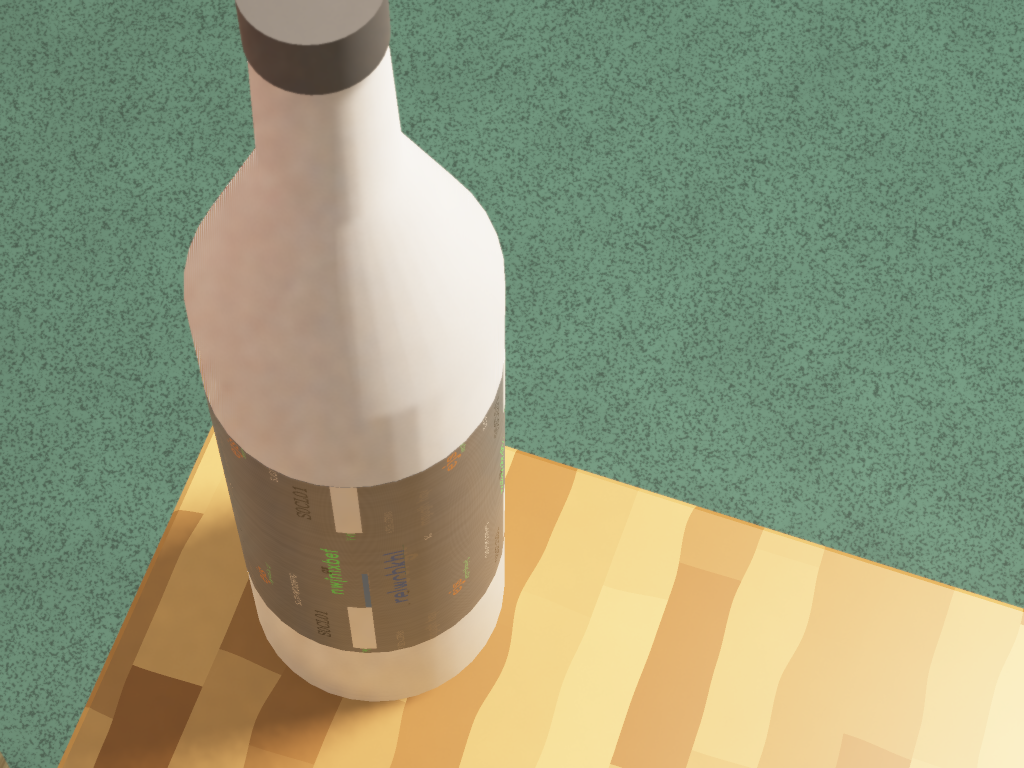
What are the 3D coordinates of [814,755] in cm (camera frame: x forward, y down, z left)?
(71.4, 10.9, -8.9)

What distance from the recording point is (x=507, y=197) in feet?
5.202

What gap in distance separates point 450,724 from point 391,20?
99.7 centimetres

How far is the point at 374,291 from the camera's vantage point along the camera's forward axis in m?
0.535

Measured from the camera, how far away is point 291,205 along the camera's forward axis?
519mm

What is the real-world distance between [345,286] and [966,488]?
1012mm

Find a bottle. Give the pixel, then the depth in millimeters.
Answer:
(353,365), 547 millimeters

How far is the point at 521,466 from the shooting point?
75.7cm

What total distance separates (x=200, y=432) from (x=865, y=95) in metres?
0.498

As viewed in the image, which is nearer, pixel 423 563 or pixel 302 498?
pixel 302 498

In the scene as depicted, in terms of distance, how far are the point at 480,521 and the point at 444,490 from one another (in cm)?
4.1

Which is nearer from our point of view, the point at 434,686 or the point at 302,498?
the point at 302,498

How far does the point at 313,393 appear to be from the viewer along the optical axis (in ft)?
1.811

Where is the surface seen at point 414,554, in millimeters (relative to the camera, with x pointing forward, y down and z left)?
(632, 44, 25)

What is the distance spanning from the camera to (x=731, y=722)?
719 millimetres

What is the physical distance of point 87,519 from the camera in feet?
4.850

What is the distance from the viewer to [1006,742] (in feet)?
2.350

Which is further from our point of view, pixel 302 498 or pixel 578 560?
pixel 578 560
